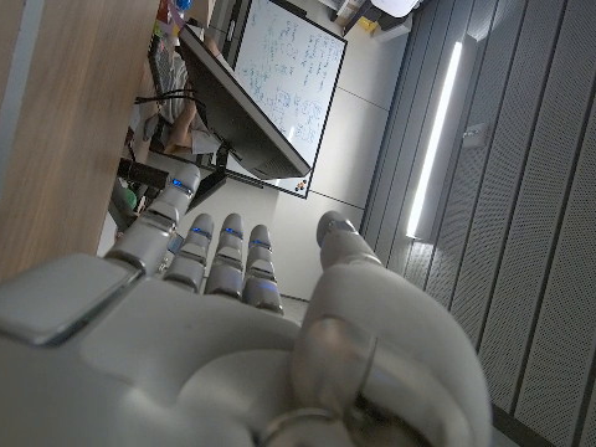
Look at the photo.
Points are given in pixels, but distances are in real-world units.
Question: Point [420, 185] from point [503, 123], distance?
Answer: about 50 centimetres

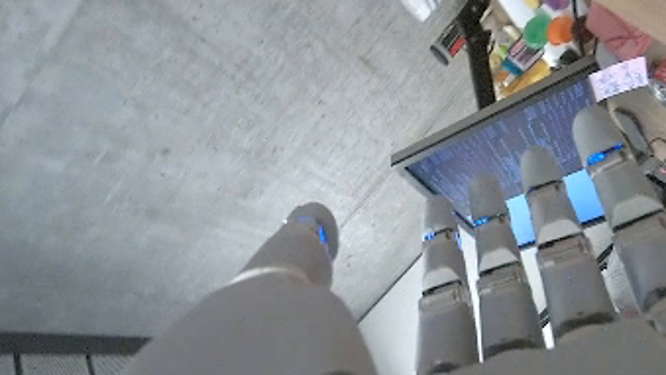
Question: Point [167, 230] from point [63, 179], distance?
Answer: about 34 centimetres

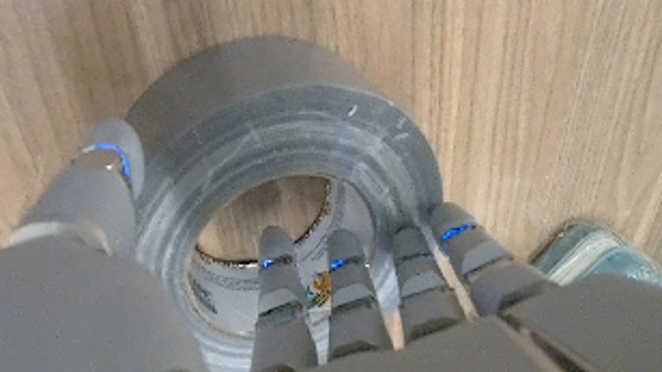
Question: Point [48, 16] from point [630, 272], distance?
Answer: about 31 centimetres

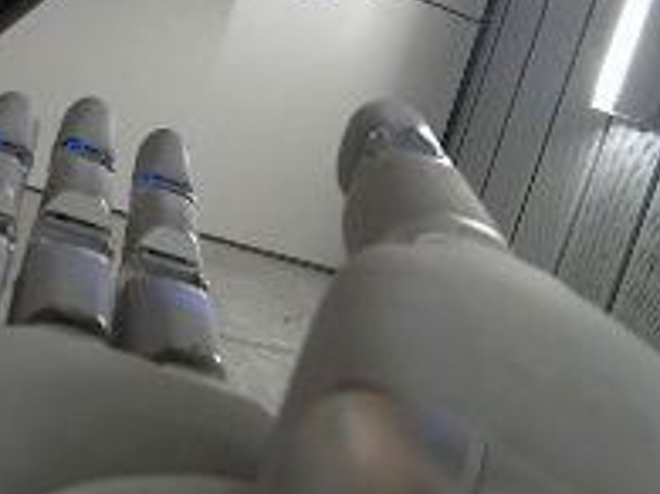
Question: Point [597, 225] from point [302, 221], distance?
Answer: about 89 centimetres

